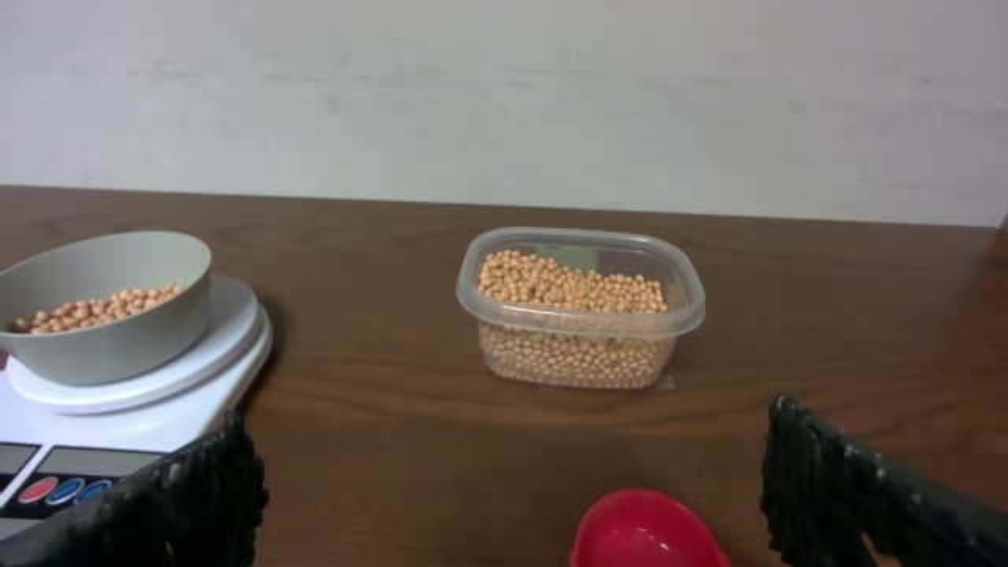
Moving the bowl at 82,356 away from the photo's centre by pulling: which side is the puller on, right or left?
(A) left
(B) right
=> A
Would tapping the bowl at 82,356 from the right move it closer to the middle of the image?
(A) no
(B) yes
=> A
